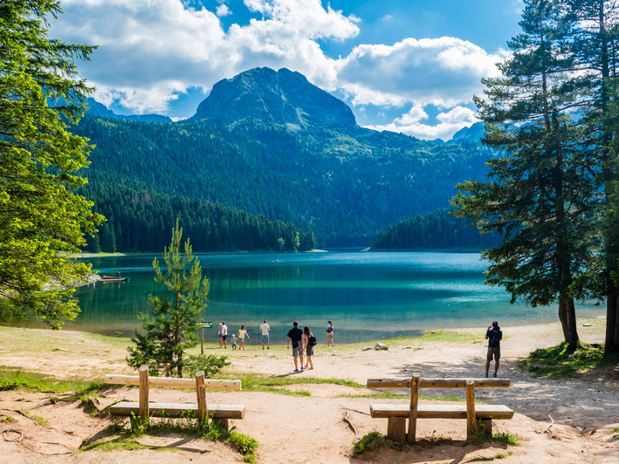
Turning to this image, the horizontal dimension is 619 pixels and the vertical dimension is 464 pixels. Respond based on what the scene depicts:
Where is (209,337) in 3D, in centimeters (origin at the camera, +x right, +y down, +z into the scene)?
(-769, 806, 3042)

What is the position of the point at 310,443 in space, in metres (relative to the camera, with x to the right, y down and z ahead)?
(0.01, 4.21, 7.93)

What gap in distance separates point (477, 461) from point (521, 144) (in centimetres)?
1597

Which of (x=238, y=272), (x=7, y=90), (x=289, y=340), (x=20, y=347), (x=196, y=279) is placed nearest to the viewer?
(x=7, y=90)

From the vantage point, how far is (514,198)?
62.4 ft

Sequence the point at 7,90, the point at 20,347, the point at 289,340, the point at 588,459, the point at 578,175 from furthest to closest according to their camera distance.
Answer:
the point at 289,340 > the point at 20,347 > the point at 578,175 > the point at 7,90 > the point at 588,459

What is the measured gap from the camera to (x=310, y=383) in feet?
45.4

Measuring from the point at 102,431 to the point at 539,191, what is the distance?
770 inches

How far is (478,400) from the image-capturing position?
39.0ft

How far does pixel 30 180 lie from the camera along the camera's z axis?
11977 mm

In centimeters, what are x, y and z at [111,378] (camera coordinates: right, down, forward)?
(-442, 326, 882)

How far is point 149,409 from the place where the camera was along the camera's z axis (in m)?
8.06

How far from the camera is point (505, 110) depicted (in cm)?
1977

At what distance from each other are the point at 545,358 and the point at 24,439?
1971cm

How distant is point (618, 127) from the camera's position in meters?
14.6

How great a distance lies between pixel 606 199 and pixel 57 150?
21500 millimetres

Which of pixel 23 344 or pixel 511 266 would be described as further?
pixel 23 344

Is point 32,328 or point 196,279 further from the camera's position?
point 32,328

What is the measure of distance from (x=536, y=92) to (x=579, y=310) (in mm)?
31007

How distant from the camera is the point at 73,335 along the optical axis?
28127 mm

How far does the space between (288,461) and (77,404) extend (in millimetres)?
5775

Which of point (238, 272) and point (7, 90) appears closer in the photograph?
point (7, 90)

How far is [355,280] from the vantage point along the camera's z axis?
6695 cm
